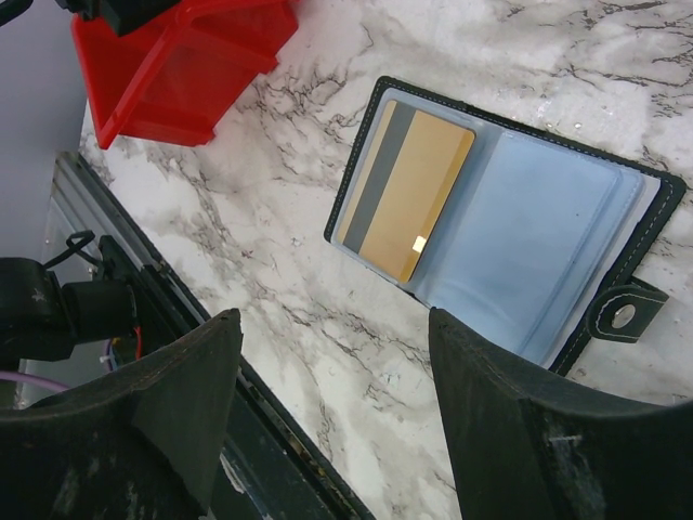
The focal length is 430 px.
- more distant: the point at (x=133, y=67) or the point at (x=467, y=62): The point at (x=133, y=67)
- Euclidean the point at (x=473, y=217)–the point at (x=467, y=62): 8.1 cm
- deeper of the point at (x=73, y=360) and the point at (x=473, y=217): The point at (x=73, y=360)
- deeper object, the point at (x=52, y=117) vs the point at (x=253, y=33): The point at (x=52, y=117)
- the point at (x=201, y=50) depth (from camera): 26.0 cm
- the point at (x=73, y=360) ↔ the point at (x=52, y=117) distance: 33.1 cm
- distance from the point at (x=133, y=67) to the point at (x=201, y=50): 13.6 cm
